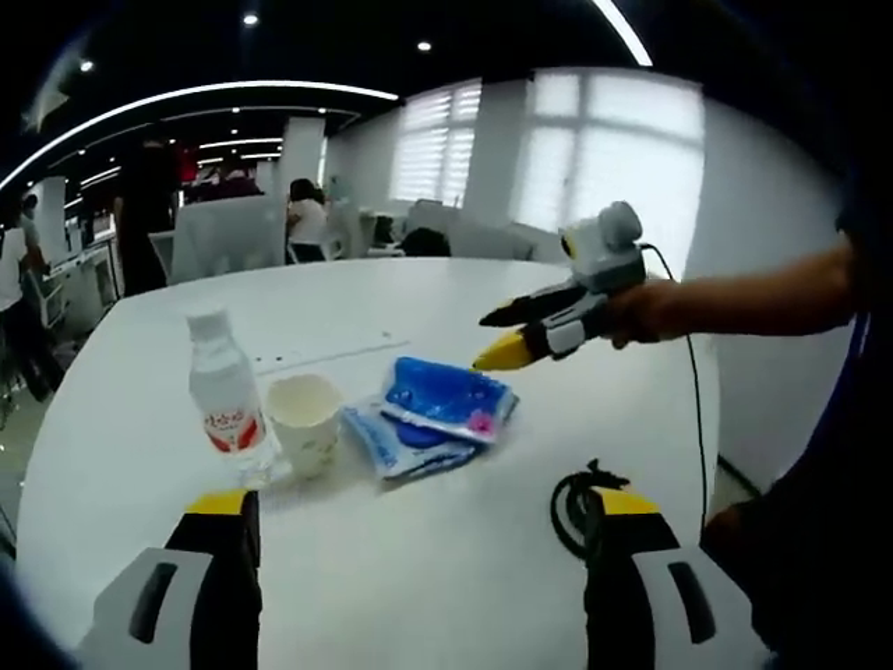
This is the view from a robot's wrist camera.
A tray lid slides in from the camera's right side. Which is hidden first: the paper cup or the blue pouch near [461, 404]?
the blue pouch
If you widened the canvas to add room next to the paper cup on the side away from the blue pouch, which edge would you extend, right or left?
left
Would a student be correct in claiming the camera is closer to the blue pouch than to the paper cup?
no
